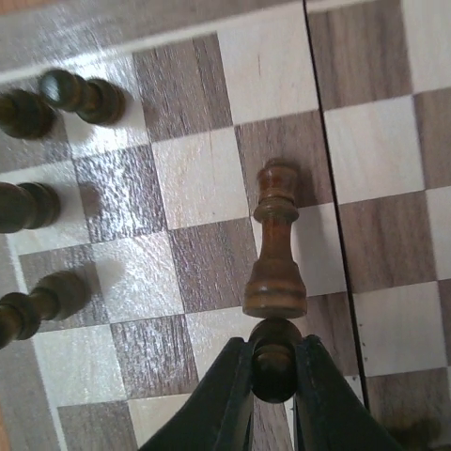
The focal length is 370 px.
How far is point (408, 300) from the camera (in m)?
0.124
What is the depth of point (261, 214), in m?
0.110
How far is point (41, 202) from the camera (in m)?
0.124
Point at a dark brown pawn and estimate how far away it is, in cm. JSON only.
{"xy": [18, 110], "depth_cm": 11.7}
